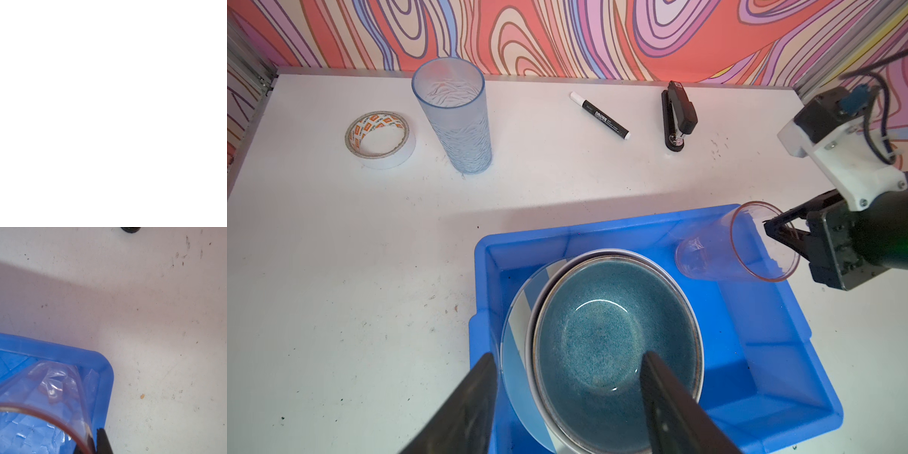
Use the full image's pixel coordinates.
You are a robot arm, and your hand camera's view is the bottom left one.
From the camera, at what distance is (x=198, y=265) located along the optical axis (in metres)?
0.26

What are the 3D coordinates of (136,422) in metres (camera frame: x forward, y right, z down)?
(0.236, 0.032, 0.115)

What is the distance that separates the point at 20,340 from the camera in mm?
106

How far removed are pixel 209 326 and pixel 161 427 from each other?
6.50 inches

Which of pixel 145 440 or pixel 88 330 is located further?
pixel 145 440

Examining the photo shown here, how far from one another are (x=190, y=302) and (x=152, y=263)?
0.08 metres

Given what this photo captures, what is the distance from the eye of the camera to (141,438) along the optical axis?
0.24 metres

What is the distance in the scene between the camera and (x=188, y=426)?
0.26 m

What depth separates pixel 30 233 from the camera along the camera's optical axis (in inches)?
7.66

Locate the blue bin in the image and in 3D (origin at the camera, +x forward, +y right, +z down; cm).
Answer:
(22, 344), at (10.6, -6.6, 0.3)

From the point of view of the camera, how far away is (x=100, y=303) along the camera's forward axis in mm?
220

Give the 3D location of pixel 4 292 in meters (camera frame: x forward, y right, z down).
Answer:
(0.185, -0.139, -0.057)

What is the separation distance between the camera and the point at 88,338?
215mm

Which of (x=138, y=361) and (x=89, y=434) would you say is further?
(x=138, y=361)

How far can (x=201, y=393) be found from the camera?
26.6 cm

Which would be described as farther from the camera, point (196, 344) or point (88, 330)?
point (196, 344)

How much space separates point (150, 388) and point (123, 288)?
0.14 metres

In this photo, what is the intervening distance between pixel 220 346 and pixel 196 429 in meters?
0.13
